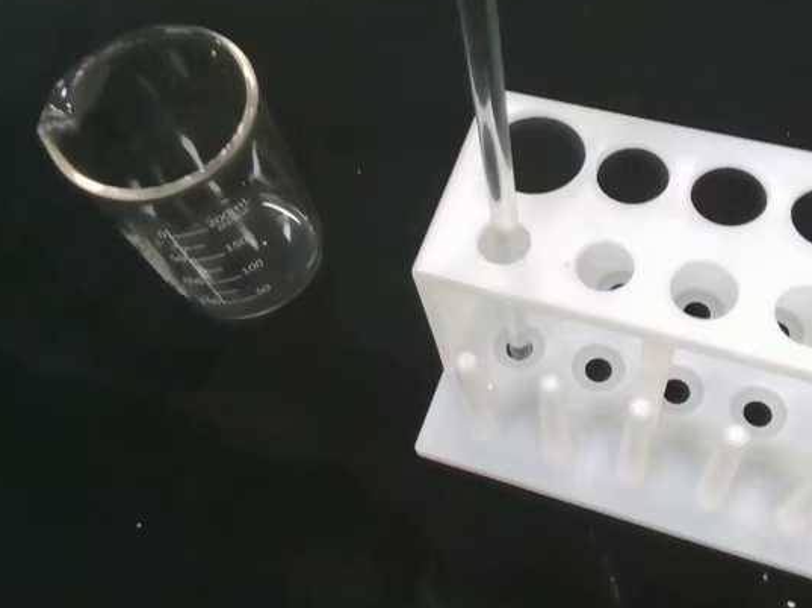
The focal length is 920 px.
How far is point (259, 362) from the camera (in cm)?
35.6
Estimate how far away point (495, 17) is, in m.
0.20
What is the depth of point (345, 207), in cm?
38.6
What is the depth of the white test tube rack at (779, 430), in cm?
30.3
